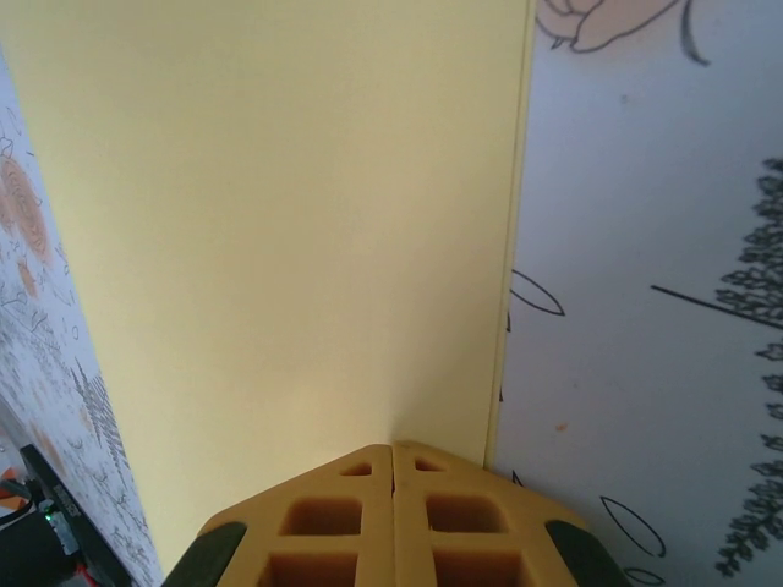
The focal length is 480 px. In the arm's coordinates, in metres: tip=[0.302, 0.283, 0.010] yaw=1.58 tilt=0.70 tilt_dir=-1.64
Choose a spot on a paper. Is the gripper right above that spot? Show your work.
Paper: pixel (282, 220)
Where the gripper would land: (399, 465)
Offset right in the picture ~ -0.027 m
Offset up in the picture ~ 0.045 m
Picture right, in the arm's axes = (cos(yaw), sin(yaw)) = (cos(1.58), sin(1.58)) = (-0.009, 1.000)
Picture up, in the arm's axes = (-sin(yaw), cos(yaw)) = (-1.000, -0.009)
Move = offset right * picture right + offset up * picture up = -0.027 * (-0.009, 1.000) + 0.045 * (-1.000, -0.009) = (-0.045, -0.027) m
New position = tip + move = (0.302, 0.283) + (-0.045, -0.027) = (0.257, 0.256) m
Length of the move = sqrt((-0.045)**2 + (-0.027)**2) = 0.052 m
Lined up (within 0.02 m)? 0.052 >= 0.02, so no
